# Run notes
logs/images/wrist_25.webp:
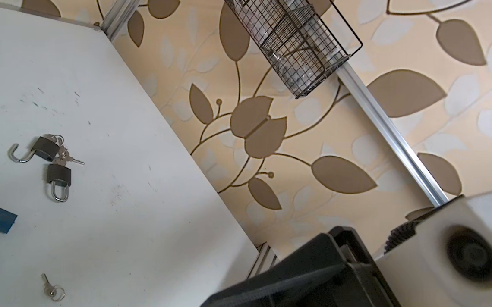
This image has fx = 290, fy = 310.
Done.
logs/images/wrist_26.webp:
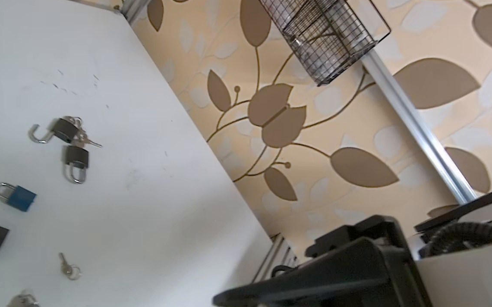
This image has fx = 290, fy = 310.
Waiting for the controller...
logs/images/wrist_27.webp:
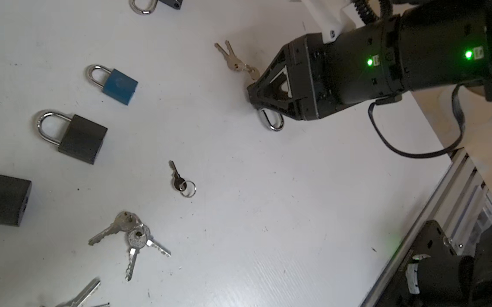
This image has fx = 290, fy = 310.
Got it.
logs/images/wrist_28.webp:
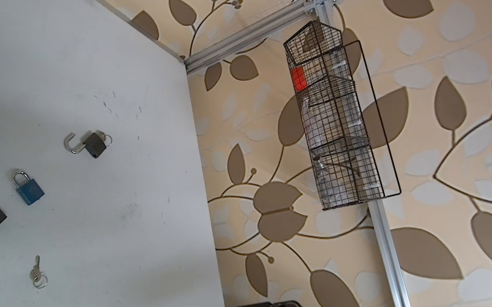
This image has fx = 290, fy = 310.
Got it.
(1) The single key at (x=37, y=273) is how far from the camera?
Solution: 342 mm.
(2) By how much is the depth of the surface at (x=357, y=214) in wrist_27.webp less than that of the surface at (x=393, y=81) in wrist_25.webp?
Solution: 277 mm.
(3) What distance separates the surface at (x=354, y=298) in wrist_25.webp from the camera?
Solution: 151 mm.
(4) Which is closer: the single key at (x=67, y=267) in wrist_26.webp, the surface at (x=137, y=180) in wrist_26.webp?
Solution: The single key at (x=67, y=267) in wrist_26.webp.
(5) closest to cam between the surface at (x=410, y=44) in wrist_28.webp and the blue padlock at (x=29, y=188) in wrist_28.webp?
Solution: The blue padlock at (x=29, y=188) in wrist_28.webp.
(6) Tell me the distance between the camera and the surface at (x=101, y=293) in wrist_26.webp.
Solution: 352 mm.
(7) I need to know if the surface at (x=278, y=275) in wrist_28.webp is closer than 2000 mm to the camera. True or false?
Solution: True.
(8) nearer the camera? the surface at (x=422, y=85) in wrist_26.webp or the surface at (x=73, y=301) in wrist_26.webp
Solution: The surface at (x=73, y=301) in wrist_26.webp.
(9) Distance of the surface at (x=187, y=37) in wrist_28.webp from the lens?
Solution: 821 mm.
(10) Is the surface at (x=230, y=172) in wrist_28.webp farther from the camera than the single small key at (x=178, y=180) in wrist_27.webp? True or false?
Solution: True.
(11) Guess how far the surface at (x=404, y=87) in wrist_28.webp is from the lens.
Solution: 706 mm.
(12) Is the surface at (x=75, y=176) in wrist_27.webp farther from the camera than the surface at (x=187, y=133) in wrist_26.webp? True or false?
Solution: False.
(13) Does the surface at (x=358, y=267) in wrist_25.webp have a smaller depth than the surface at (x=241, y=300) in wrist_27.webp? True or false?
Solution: True.
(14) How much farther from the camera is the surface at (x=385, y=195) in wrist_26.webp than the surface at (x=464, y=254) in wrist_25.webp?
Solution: 583 mm.
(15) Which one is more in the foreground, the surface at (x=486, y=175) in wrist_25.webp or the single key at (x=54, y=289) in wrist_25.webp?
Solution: The single key at (x=54, y=289) in wrist_25.webp.
